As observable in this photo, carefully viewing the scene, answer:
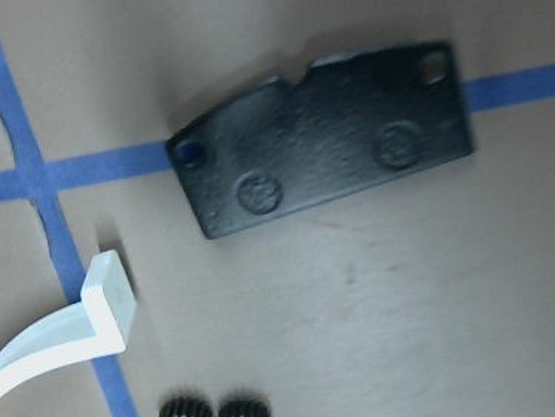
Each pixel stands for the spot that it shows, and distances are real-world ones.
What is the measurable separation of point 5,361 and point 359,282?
0.126m

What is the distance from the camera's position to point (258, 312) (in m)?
0.245

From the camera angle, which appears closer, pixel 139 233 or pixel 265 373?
pixel 139 233

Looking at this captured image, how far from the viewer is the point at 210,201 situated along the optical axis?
0.218 meters

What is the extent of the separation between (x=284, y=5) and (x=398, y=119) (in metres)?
0.047

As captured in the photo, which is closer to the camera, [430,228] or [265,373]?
[430,228]

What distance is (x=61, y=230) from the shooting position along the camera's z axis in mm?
235

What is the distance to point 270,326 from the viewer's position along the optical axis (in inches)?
9.71

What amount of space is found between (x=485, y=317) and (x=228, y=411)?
0.332 feet

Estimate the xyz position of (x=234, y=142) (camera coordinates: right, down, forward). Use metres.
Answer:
(-0.013, -0.020, 0.210)

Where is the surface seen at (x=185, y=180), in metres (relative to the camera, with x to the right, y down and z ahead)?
(-0.028, -0.008, 0.216)

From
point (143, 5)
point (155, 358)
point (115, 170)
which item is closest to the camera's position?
point (143, 5)

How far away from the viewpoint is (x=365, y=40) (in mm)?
207

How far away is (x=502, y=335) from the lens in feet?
0.802

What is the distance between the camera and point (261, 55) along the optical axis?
210mm

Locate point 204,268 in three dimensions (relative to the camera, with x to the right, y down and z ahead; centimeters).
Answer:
(-2.5, 2.1, 23.9)

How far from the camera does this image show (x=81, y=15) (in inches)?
8.15

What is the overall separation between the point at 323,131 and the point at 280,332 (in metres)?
0.080

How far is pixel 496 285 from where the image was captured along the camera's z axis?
23.6cm

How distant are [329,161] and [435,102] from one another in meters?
0.036

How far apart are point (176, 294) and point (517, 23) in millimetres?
141

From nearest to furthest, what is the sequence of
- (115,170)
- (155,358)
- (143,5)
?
(143,5)
(115,170)
(155,358)

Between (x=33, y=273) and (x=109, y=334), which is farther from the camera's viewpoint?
(x=33, y=273)
